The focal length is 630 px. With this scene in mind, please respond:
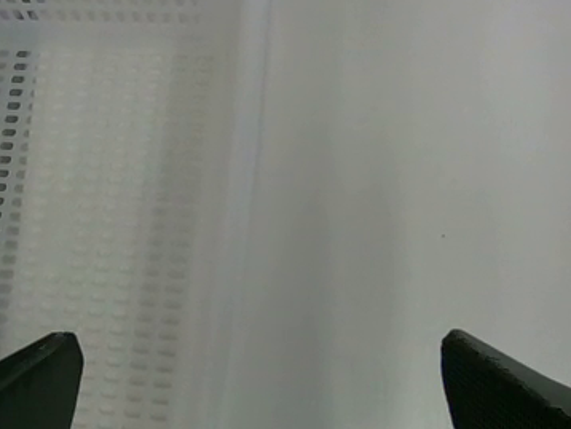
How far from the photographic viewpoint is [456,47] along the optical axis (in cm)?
41.3

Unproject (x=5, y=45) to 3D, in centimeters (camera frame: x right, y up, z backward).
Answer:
(-19.2, 11.6, -42.6)

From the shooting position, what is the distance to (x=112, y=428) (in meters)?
0.356

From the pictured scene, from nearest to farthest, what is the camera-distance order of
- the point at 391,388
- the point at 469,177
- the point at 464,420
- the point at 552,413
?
the point at 552,413, the point at 464,420, the point at 391,388, the point at 469,177

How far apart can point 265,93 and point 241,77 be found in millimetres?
116

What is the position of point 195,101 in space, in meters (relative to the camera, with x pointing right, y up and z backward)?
(-0.059, 0.073, -0.409)

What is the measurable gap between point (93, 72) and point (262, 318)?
20.0 centimetres

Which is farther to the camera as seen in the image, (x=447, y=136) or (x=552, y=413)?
(x=447, y=136)

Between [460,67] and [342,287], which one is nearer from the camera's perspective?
[342,287]

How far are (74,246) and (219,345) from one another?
6.26 inches

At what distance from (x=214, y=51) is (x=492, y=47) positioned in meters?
0.178

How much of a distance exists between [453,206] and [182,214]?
0.546 ft

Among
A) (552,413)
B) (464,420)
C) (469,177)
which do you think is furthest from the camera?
(469,177)

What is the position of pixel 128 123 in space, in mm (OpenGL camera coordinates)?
(-103, 59, -408)

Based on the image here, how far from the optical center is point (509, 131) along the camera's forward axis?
0.396 meters

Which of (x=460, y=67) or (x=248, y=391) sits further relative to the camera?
(x=460, y=67)

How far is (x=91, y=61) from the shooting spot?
1.381ft

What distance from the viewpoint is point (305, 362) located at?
1.192 feet

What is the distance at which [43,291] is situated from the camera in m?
0.380

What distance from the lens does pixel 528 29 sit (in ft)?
1.358

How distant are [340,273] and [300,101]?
0.376 feet

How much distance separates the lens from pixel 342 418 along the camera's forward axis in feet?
1.161

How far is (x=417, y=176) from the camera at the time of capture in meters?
0.391
